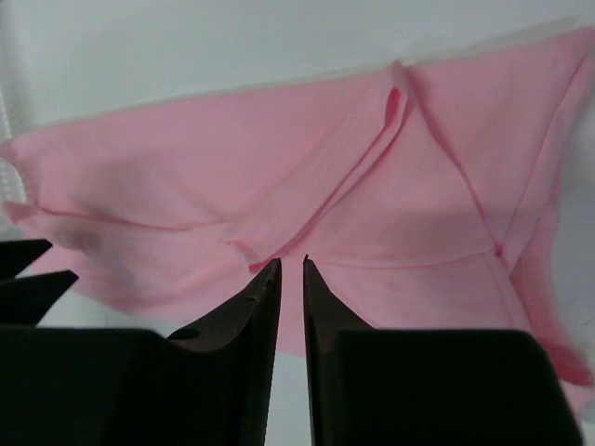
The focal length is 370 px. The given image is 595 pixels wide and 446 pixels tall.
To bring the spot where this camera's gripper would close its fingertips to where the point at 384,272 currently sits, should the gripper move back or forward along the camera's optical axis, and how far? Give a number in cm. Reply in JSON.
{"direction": "forward", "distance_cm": 7.5}

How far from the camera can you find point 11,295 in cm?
29.7

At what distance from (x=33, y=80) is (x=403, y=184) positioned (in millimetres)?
474

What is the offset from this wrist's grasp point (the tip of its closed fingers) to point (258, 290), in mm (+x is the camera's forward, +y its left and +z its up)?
(-41, 8, -2)

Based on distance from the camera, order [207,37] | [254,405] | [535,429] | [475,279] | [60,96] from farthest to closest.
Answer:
[60,96], [207,37], [475,279], [254,405], [535,429]

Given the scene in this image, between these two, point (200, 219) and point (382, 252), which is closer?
point (382, 252)

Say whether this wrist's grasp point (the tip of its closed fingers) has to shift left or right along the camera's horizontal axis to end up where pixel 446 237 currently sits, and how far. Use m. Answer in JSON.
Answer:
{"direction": "right", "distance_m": 0.083}

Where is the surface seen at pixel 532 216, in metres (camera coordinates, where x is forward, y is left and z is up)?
(0.175, -0.110, 0.002)

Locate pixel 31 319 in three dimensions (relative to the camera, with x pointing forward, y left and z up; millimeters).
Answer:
(315, 240, -86)

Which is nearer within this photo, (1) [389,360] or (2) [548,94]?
(1) [389,360]

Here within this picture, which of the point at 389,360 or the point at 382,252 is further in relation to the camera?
the point at 382,252

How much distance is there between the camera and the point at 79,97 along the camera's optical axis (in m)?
0.39

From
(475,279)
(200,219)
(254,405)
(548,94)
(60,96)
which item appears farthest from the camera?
(60,96)

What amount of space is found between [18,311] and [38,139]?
0.832 ft

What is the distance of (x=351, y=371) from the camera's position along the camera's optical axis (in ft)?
0.10

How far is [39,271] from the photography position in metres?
0.47

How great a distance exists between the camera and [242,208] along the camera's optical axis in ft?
0.92

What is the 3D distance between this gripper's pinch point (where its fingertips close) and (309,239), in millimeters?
102

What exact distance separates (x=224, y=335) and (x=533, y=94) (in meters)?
0.17

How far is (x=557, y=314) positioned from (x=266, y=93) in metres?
0.21

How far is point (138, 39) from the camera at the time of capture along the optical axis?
315mm

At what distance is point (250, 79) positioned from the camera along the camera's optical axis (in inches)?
10.04

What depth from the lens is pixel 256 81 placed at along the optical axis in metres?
0.25

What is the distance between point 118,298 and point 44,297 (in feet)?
0.32

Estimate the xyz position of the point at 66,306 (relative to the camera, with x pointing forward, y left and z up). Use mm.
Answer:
(500, 332, -119)

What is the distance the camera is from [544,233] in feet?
0.57

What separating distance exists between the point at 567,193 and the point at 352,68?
129 mm
